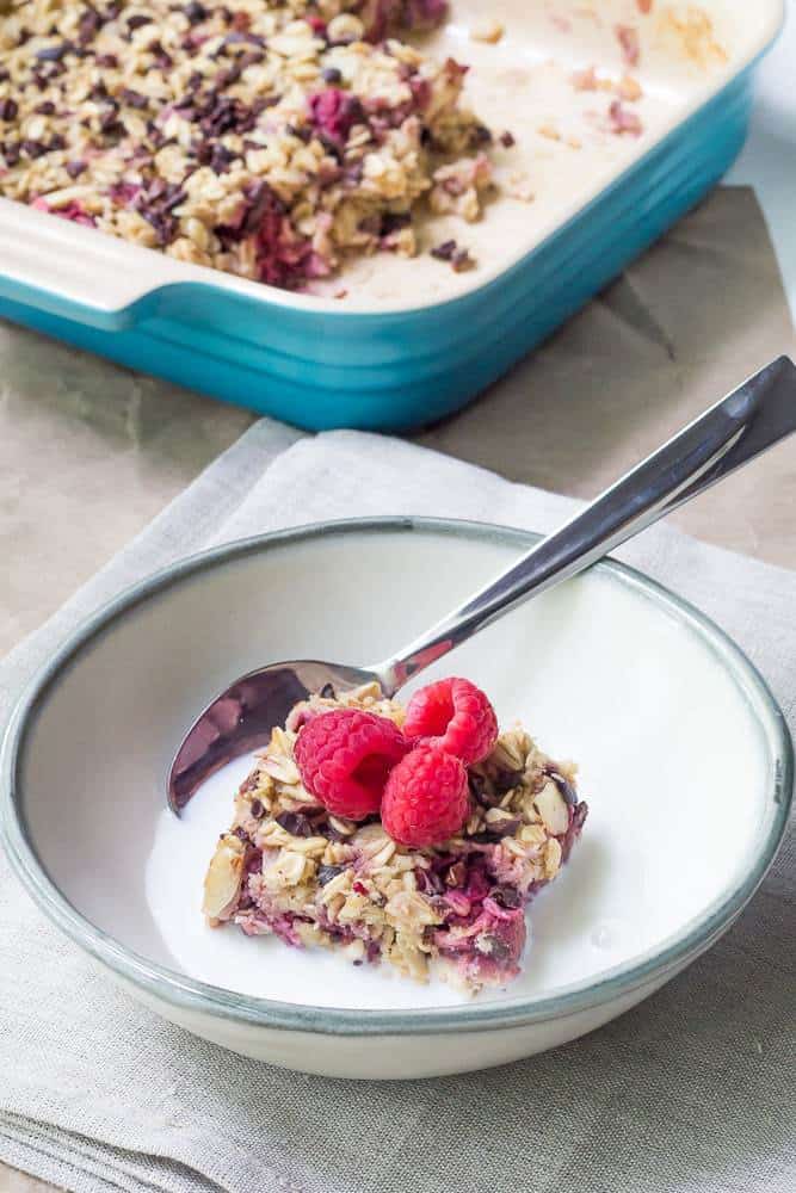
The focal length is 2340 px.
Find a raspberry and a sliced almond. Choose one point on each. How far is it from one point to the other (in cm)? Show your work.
Raspberry: pixel (349, 759), depth ≈ 45.9 cm
Sliced almond: pixel (223, 878), depth ≈ 46.7 cm
Offset in the image plane ≈ 3.5 cm
Depth offset = 46.7 - 45.9 = 0.8 cm
Distance = sqrt(offset in the image plane^2 + depth offset^2) = sqrt(3.5^2 + 0.8^2) = 3.6 cm
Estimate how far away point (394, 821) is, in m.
0.455
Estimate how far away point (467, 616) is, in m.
0.520
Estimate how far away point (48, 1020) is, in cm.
48.3
